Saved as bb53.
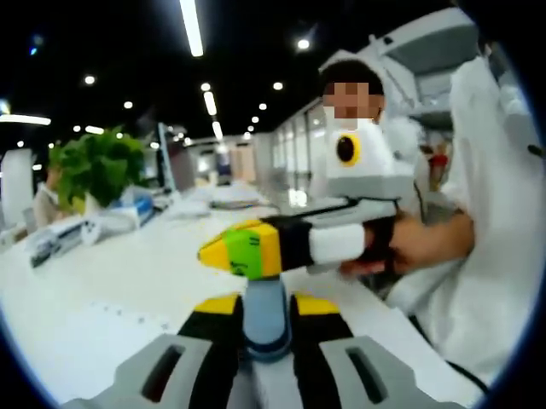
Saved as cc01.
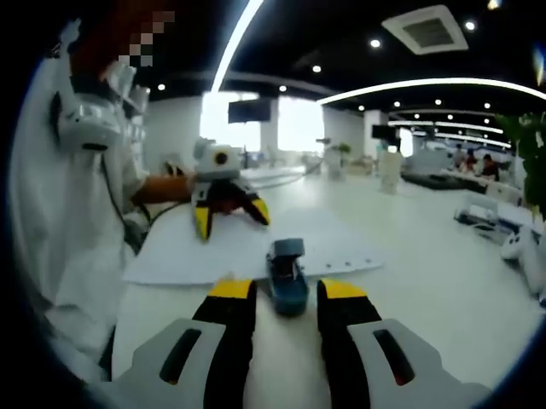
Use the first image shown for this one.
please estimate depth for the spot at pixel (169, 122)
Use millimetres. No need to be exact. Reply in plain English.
About 4259 millimetres.
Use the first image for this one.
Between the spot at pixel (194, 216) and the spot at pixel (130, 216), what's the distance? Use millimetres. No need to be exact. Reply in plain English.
Straight line: 160 millimetres.
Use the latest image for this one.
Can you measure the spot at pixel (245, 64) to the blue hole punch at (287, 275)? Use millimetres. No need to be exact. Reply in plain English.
Roughly 4456 millimetres in a straight line.
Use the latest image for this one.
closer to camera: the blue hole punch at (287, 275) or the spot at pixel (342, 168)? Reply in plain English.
Looks like the blue hole punch at (287, 275).
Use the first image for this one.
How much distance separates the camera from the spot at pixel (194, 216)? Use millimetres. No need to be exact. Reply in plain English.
Close to 391 millimetres.
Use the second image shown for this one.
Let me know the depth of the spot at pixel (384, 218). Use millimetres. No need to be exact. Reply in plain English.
Roughly 302 millimetres from the viewpoint.
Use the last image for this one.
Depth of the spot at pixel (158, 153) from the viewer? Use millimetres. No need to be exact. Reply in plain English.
3572 millimetres from the camera.
